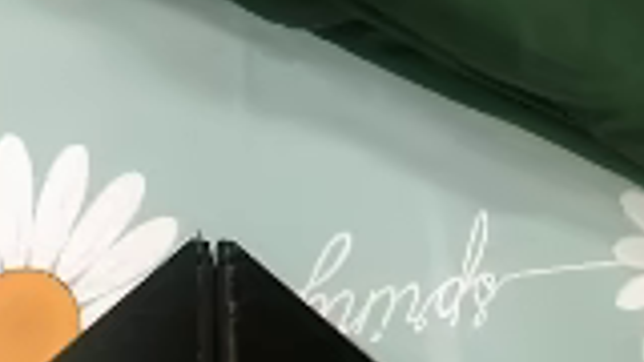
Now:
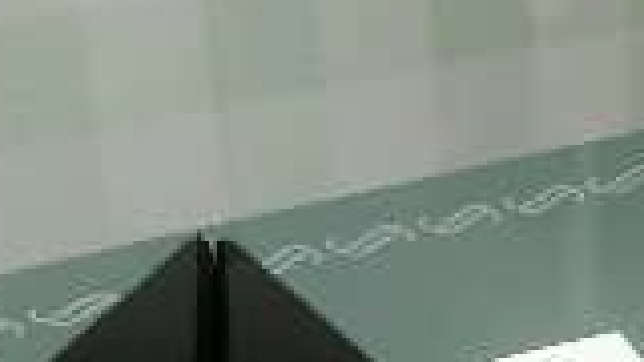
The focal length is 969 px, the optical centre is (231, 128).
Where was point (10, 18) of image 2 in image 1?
out of view
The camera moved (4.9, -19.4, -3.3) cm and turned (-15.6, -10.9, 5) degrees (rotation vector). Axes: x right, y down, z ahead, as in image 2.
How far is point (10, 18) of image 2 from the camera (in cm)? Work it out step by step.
Match in image 1: out of view, so can't triangulate
Depth ~ 29.7 cm
